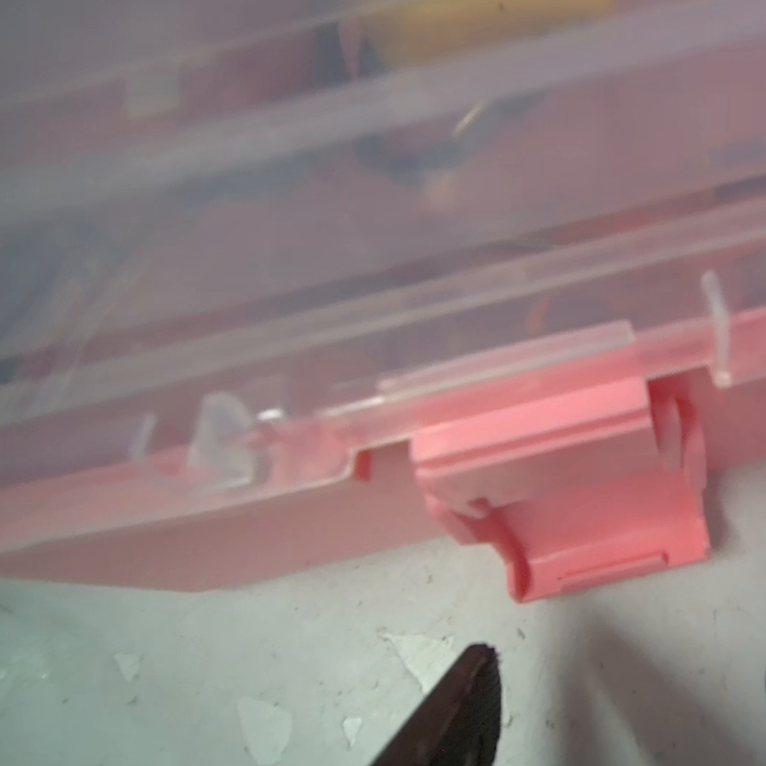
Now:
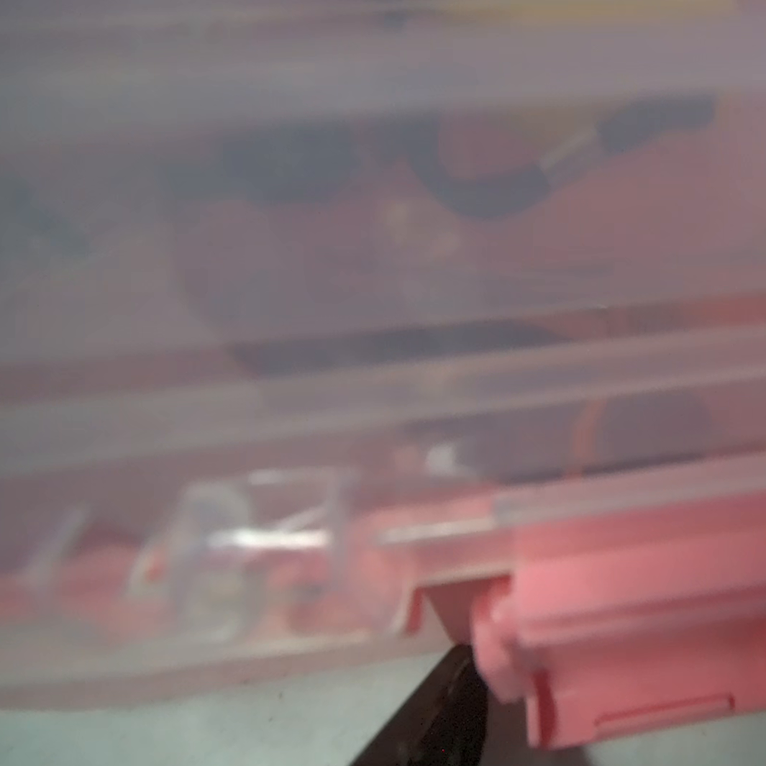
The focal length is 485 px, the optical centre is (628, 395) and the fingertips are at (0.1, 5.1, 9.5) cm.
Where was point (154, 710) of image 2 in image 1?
[259, 591]
